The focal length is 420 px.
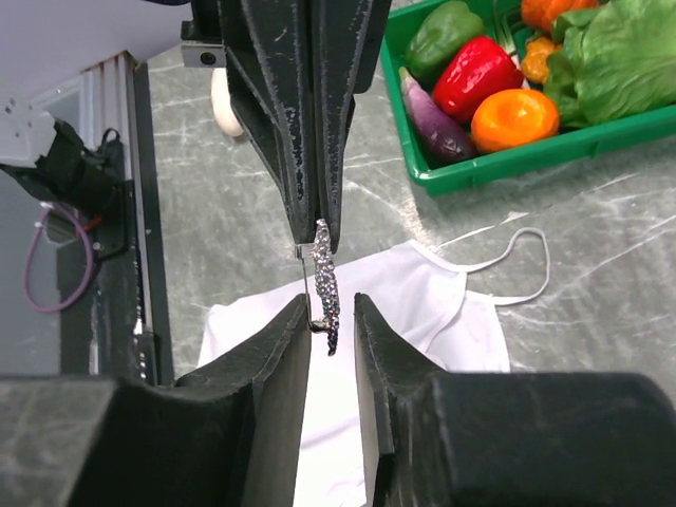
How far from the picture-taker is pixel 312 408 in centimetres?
40.9

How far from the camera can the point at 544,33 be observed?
471mm

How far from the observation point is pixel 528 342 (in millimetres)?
391

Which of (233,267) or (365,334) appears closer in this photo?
(365,334)

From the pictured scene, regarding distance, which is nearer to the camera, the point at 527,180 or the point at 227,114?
the point at 527,180

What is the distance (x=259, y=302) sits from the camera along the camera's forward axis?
0.47 metres

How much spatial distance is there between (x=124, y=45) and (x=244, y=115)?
719mm

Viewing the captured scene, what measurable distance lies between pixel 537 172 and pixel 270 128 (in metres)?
0.38

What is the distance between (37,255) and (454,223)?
588 millimetres

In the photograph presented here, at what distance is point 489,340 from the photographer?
0.40 meters

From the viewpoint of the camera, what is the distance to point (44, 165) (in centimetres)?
46.5

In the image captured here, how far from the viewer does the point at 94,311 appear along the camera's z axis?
0.53m

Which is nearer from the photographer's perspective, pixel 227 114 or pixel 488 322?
pixel 488 322

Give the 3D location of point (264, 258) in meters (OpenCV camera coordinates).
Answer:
(-0.097, 0.008, 0.500)

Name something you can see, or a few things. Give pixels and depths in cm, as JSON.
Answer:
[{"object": "table", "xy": [592, 285], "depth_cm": 39.4}, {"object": "brooch", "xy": [326, 281], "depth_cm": 12.8}]

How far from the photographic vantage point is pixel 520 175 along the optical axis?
45.3cm

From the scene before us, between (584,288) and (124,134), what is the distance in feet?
2.18

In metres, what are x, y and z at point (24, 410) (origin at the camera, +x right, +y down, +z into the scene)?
(-0.025, 0.012, 0.032)
